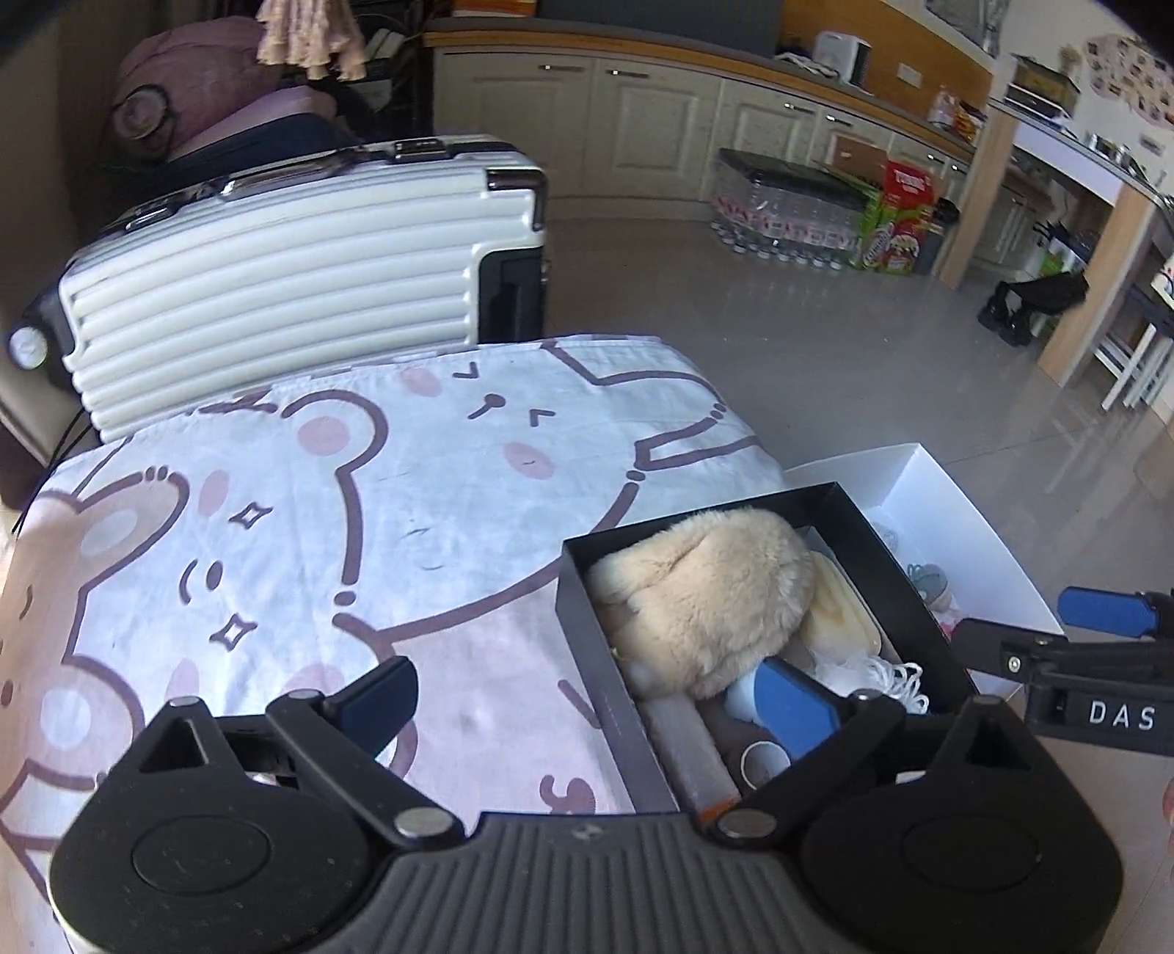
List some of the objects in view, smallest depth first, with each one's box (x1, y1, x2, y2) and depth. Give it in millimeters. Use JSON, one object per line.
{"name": "beige plush toy", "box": [586, 509, 815, 699], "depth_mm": 267}
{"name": "white cable", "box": [814, 657, 930, 714], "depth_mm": 281}
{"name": "white suitcase", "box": [51, 137, 546, 440], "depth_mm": 346}
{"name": "black open box", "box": [556, 484, 976, 812], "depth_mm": 359}
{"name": "white box", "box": [784, 443, 1063, 698], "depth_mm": 640}
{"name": "water bottle pack", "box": [711, 149, 867, 270], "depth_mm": 1102}

